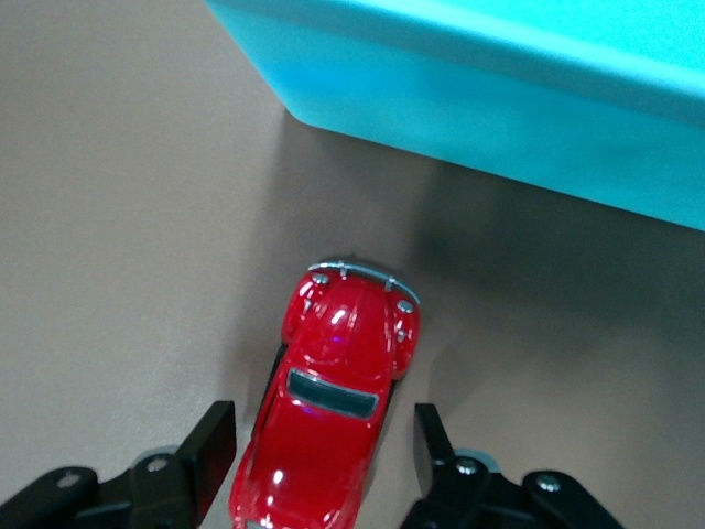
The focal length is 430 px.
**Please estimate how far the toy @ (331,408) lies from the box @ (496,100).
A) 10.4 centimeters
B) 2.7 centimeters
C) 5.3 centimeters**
A

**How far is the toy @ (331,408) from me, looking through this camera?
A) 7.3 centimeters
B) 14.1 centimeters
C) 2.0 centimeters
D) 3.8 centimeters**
B

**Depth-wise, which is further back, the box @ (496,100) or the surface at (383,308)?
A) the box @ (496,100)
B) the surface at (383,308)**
B

